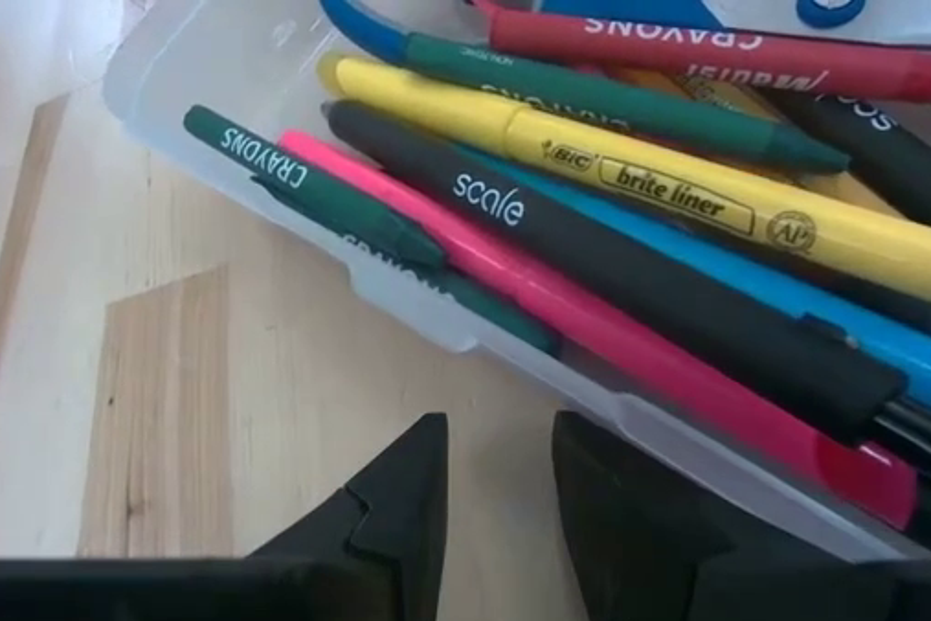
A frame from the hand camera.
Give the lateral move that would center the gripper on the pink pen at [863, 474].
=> right 4.1 centimetres
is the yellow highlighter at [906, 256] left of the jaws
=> no
